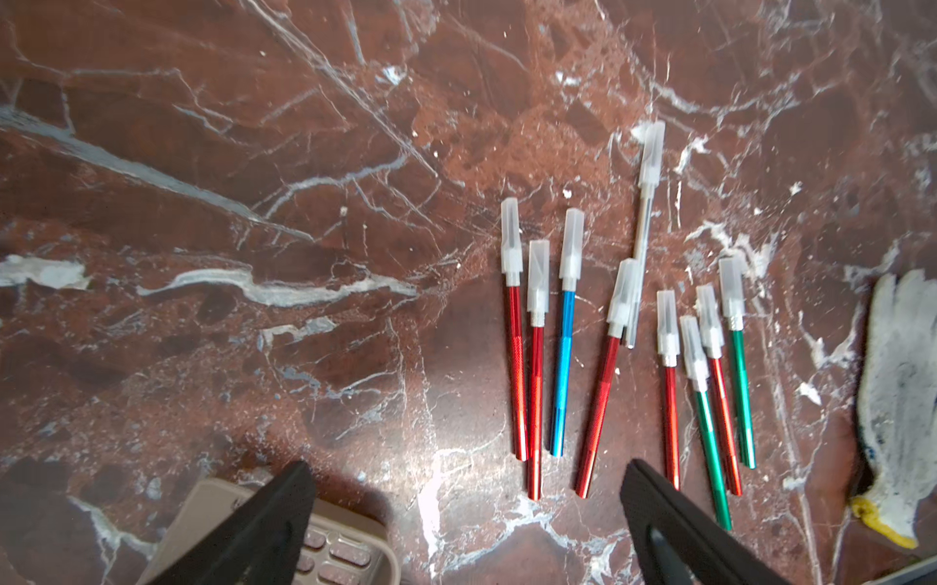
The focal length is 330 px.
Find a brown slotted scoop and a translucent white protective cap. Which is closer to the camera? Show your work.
Brown slotted scoop: pixel (367, 538), depth: about 15.0 cm
Translucent white protective cap: pixel (571, 243), depth: about 20.0 cm
Compare the depths: 15.0 < 20.0
Answer: brown slotted scoop
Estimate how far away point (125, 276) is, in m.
0.148
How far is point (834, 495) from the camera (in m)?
0.267
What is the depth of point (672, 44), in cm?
24.3
